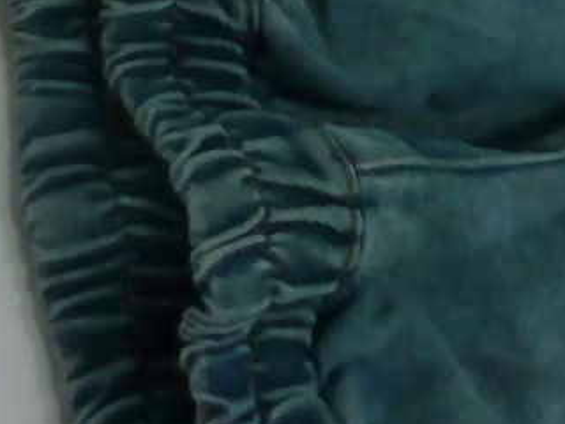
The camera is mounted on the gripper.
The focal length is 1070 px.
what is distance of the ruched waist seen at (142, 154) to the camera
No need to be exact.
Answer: About 9 in.
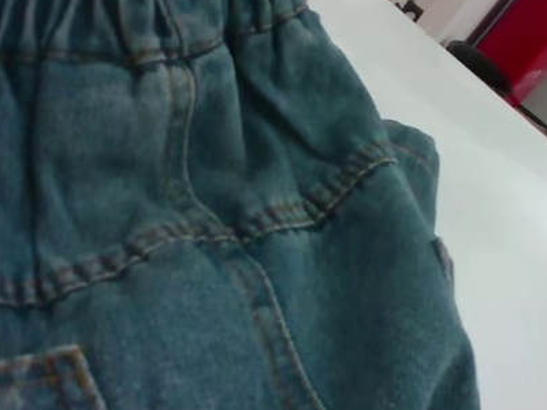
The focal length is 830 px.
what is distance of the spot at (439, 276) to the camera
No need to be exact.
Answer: About 11 in.
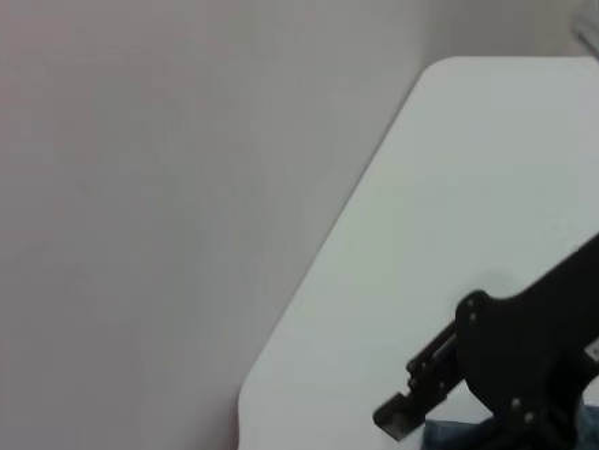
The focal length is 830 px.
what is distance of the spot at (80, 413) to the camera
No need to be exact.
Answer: About 17 in.
